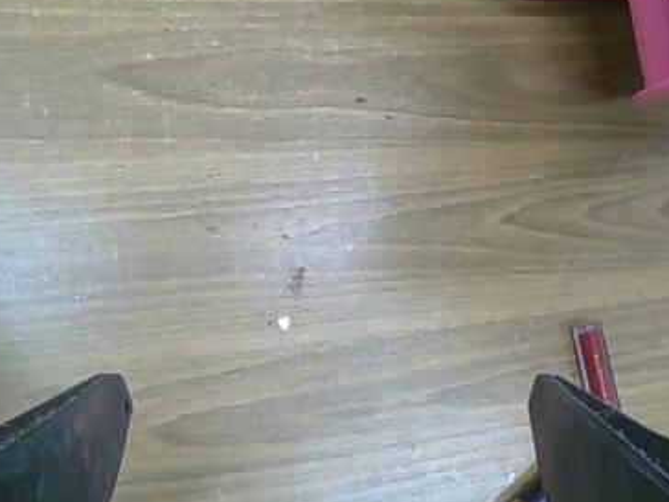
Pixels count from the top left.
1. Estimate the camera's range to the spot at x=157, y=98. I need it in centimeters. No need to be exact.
29 centimeters
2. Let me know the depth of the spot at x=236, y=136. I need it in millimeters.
293 millimeters
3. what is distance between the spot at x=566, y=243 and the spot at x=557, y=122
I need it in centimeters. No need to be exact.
6 centimeters
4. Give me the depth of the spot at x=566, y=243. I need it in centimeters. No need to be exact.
33 centimeters
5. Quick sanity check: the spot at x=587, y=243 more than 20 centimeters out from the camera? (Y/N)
Y
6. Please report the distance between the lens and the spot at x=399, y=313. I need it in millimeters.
302 millimeters
